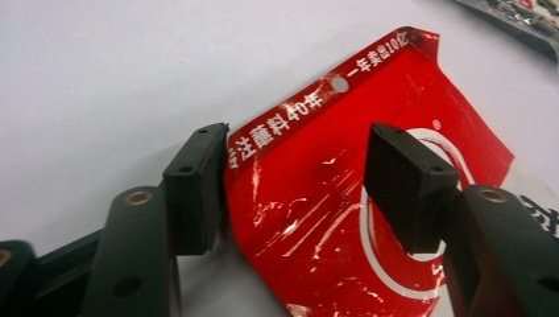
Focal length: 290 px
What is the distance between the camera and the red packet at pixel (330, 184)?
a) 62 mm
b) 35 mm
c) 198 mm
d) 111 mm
d) 111 mm
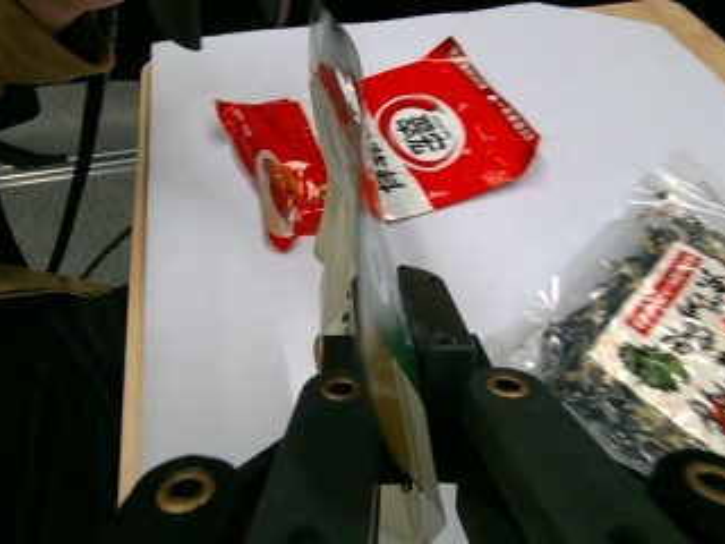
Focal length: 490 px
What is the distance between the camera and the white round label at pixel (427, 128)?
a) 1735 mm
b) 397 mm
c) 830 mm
b) 397 mm
